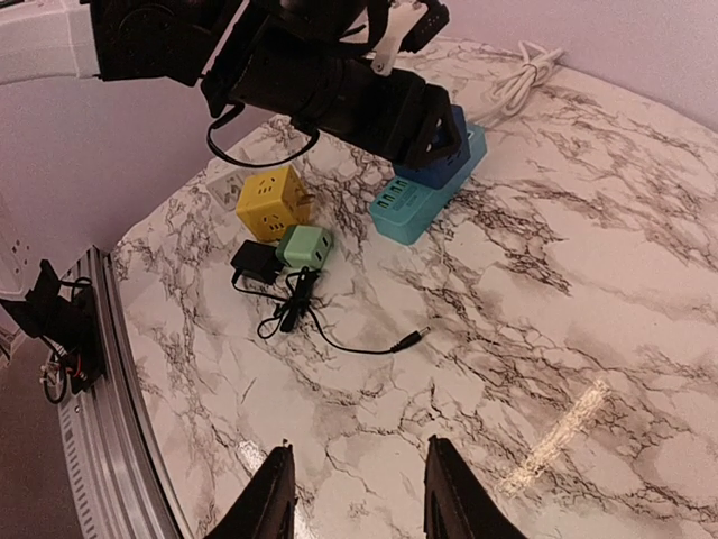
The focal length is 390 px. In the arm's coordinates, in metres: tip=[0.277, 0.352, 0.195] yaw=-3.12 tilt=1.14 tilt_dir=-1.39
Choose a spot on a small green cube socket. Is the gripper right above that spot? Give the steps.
Small green cube socket: pixel (305, 246)
Where the gripper would land: (439, 496)
Gap right in the picture ≈ -0.100 m
Gap up in the picture ≈ 0.233 m
Picture right, in the arm's axes = (cos(yaw), sin(yaw)) = (cos(-3.12), sin(-3.12)) = (-1.000, -0.022)
Picture up, in the arm's axes = (-sin(yaw), cos(yaw)) = (0.022, -1.000)
Move = gap right * picture right + gap up * picture up = -0.100 * (-1.000, -0.022) + 0.233 * (0.022, -1.000) = (0.105, -0.231) m
New position = tip + move = (0.277, 0.352) + (0.105, -0.231) = (0.382, 0.121) m
Length of the move = sqrt(0.105^2 + (-0.231)^2) = 0.254 m
Lined up (within 0.02 m)? 0.254 >= 0.02, so no
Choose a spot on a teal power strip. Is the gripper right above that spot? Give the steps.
Teal power strip: pixel (407, 207)
Where the gripper would land: (439, 496)
Gap right in the picture ≈ 0.005 m (as if seen from straight overhead; perspective puts the point's pixel left of the landing spot)
Gap up in the picture ≈ 0.246 m
Picture right, in the arm's axes = (cos(yaw), sin(yaw)) = (cos(-3.12), sin(-3.12)) = (-1.000, -0.022)
Picture up, in the arm's axes = (-sin(yaw), cos(yaw)) = (0.022, -1.000)
Move = gap right * picture right + gap up * picture up = 0.005 * (-1.000, -0.022) + 0.246 * (0.022, -1.000) = (0.000, -0.246) m
New position = tip + move = (0.277, 0.352) + (0.000, -0.246) = (0.277, 0.106) m
Length of the move = sqrt(0.000^2 + (-0.246)^2) = 0.246 m
Lined up (within 0.02 m)? 0.246 >= 0.02, so no
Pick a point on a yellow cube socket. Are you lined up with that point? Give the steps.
Yellow cube socket: pixel (275, 202)
Where the gripper would land: (439, 496)
Gap right in the picture ≈ -0.123 m
Gap up in the picture ≈ 0.273 m
Picture right, in the arm's axes = (cos(yaw), sin(yaw)) = (cos(-3.12), sin(-3.12)) = (-1.000, -0.022)
Picture up, in the arm's axes = (-sin(yaw), cos(yaw)) = (0.022, -1.000)
Move = gap right * picture right + gap up * picture up = -0.123 * (-1.000, -0.022) + 0.273 * (0.022, -1.000) = (0.129, -0.270) m
New position = tip + move = (0.277, 0.352) + (0.129, -0.270) = (0.406, 0.082) m
Length of the move = sqrt(0.129^2 + (-0.270)^2) = 0.299 m
Lined up (within 0.02 m)? 0.299 >= 0.02, so no
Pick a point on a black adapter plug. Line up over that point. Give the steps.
Black adapter plug: pixel (255, 261)
Where the gripper would land: (439, 496)
Gap right in the picture ≈ -0.159 m
Gap up in the picture ≈ 0.232 m
Picture right, in the arm's axes = (cos(yaw), sin(yaw)) = (cos(-3.12), sin(-3.12)) = (-1.000, -0.022)
Picture up, in the arm's axes = (-sin(yaw), cos(yaw)) = (0.022, -1.000)
Move = gap right * picture right + gap up * picture up = -0.159 * (-1.000, -0.022) + 0.232 * (0.022, -1.000) = (0.164, -0.229) m
New position = tip + move = (0.277, 0.352) + (0.164, -0.229) = (0.441, 0.123) m
Length of the move = sqrt(0.164^2 + (-0.229)^2) = 0.282 m
Already lined up (within 0.02 m)? 0.282 >= 0.02, so no
